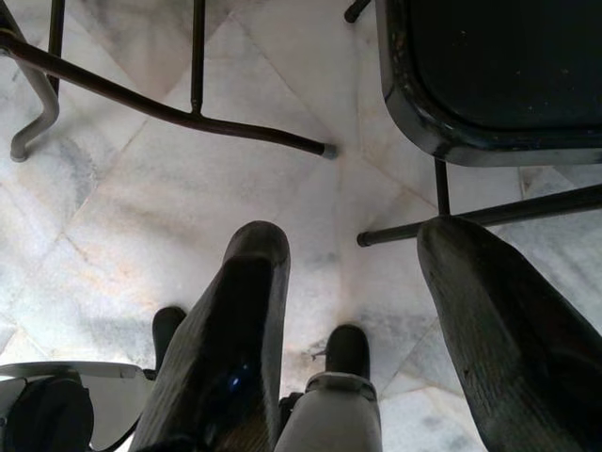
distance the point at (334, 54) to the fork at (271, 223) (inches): fork not found
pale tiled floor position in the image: (142, 206)
